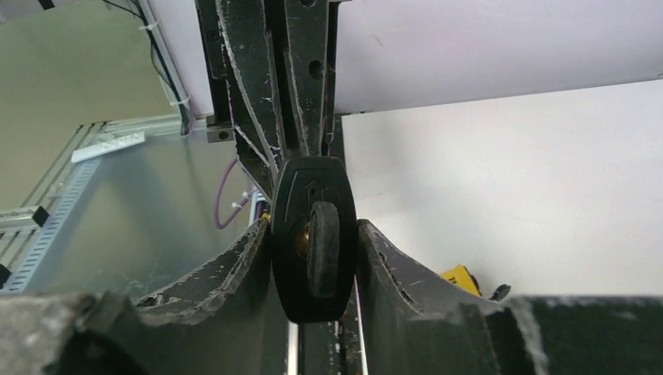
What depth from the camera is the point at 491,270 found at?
0.501 meters

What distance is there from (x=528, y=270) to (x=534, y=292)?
1.20 inches

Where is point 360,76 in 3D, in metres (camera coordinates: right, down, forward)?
(0.060, -0.229, 0.806)

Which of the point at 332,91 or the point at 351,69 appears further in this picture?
the point at 351,69

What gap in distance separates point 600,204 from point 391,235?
0.293 m

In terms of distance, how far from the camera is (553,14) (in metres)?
0.736

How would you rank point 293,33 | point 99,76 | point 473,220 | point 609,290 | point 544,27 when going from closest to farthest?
point 293,33
point 609,290
point 473,220
point 544,27
point 99,76

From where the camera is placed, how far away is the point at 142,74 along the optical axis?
0.997 m

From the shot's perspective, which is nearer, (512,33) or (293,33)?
(293,33)

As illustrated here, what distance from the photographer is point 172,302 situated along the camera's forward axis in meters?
0.072

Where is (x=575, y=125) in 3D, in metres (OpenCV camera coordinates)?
(0.420, -0.107, 0.685)

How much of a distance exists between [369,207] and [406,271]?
0.509 m

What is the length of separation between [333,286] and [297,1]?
0.127 m

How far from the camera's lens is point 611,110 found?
704mm

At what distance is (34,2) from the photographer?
58.9 cm

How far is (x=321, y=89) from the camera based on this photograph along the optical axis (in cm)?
18.6

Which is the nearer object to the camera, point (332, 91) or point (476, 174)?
point (332, 91)

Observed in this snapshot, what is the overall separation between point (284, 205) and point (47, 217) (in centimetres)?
72.3

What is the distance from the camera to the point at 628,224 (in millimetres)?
529

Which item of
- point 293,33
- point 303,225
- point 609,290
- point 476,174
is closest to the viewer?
point 303,225

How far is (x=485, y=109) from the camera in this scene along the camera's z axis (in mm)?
747

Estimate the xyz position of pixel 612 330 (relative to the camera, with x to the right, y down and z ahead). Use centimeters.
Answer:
(2.4, 1.2, 3.4)

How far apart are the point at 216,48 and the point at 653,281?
543mm
